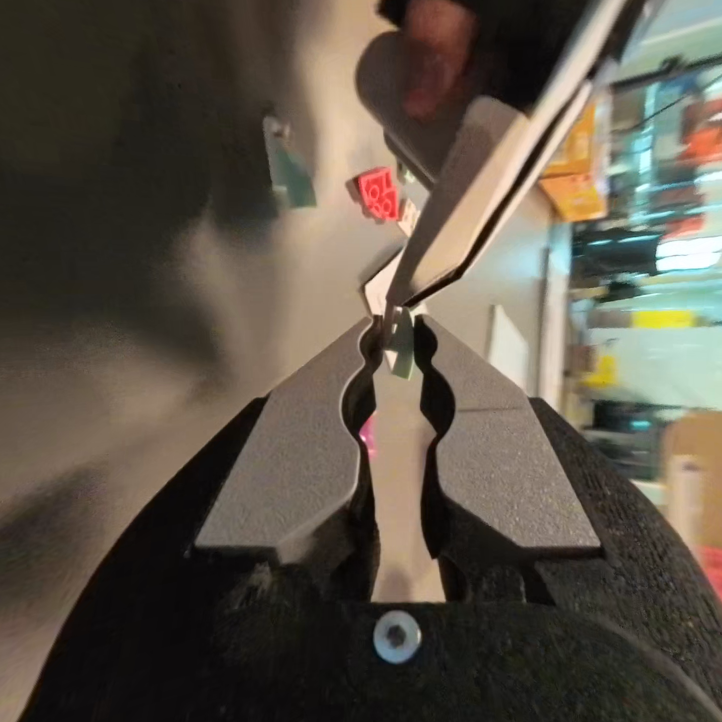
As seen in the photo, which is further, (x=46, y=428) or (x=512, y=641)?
(x=46, y=428)

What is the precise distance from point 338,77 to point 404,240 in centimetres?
8.0

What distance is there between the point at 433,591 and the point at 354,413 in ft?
0.747

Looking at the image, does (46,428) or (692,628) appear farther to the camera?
(46,428)

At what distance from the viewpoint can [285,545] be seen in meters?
0.066

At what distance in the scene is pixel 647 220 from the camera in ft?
13.739

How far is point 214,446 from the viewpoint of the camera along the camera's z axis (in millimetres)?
87

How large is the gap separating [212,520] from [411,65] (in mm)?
122

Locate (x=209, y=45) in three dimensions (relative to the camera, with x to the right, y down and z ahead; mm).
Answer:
(-44, -94, 125)

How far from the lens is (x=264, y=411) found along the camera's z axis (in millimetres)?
95

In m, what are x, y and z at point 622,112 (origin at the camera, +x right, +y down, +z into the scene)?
(2.117, -1.986, 3.010)

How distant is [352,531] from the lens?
73 millimetres

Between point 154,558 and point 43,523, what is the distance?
0.169 feet

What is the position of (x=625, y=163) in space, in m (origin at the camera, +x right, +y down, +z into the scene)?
(2.507, -1.846, 3.527)

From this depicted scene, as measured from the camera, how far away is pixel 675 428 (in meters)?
0.443

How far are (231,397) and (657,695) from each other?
0.404 ft

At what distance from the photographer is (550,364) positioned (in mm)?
564

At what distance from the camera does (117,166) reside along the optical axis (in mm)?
107

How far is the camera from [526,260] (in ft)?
1.464

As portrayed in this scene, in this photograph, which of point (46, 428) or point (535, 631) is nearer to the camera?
point (535, 631)

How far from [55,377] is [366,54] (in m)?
0.121
